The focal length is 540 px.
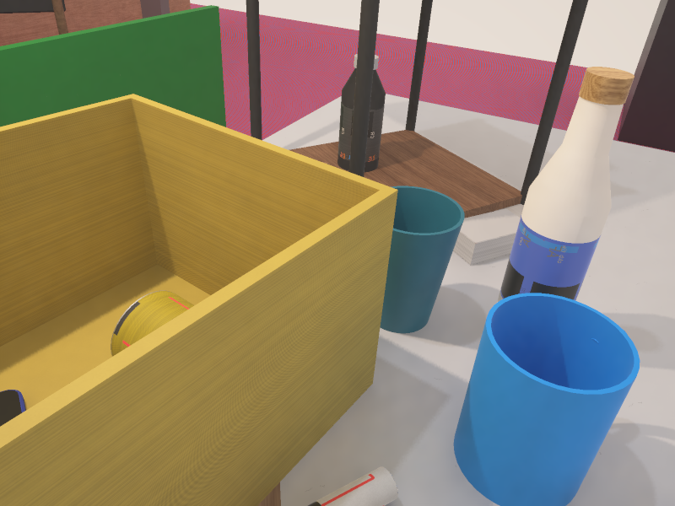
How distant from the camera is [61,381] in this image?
404 millimetres

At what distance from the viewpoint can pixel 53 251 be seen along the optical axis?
0.437 meters

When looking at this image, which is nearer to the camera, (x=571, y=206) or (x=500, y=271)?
(x=571, y=206)

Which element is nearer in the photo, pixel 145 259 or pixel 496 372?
pixel 496 372

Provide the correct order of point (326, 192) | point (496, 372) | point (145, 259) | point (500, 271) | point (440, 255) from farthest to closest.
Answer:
point (500, 271), point (145, 259), point (440, 255), point (326, 192), point (496, 372)

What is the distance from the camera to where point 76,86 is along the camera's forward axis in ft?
2.946

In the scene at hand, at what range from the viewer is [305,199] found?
1.214 feet

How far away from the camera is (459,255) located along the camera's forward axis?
584mm

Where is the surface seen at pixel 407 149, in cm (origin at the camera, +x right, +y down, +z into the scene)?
(10.3, -15.3, 79.7)

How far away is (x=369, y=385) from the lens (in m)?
0.420

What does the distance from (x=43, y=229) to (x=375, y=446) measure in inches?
11.97

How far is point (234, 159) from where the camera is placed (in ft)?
1.303

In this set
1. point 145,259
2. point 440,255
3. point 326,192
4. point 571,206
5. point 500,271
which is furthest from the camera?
point 500,271

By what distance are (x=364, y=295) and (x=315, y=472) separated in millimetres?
123

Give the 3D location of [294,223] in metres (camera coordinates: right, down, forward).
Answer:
(-0.031, -0.021, 0.387)

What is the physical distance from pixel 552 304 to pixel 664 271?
0.317 m

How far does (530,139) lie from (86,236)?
2.333 ft

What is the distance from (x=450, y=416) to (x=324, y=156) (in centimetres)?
45.3

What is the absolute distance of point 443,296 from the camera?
20.63 inches

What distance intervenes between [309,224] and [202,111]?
92.1cm

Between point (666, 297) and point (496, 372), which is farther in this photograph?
point (666, 297)

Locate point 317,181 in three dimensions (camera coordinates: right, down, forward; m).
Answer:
(-0.013, -0.047, 0.356)

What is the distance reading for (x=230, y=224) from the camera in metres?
0.434
